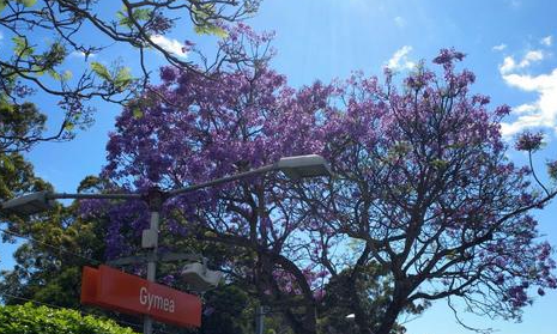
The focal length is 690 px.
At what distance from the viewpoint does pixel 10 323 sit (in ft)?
18.7

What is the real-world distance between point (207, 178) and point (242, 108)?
2.33 m

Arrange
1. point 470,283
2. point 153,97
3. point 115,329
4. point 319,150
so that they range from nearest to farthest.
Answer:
point 115,329, point 153,97, point 319,150, point 470,283

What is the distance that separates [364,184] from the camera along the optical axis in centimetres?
1655

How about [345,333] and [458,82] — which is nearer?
[458,82]

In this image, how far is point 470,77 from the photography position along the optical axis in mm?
16868

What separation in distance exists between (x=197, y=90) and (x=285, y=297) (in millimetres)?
5956

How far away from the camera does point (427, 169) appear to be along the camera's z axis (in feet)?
54.9

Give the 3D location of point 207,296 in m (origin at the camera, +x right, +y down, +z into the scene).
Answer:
(-2.94, 5.40, 29.05)

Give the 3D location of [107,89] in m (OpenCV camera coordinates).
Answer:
(-2.03, -0.92, 8.33)

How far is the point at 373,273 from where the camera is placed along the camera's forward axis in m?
19.6

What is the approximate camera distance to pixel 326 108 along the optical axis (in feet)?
57.4

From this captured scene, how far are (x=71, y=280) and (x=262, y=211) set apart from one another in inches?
562

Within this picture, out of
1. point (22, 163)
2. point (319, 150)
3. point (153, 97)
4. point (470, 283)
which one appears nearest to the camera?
point (153, 97)

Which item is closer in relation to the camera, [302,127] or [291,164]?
[291,164]

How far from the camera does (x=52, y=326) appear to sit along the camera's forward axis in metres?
5.81

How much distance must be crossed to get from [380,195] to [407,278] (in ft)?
8.63

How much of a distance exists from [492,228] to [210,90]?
7907mm

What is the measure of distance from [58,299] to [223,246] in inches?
454

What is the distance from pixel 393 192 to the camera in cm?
1702

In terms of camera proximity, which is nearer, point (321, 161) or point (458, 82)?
point (321, 161)

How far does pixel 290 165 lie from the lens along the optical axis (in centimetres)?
972

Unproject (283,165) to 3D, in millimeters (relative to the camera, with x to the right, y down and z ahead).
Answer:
(70, -17, 9811)
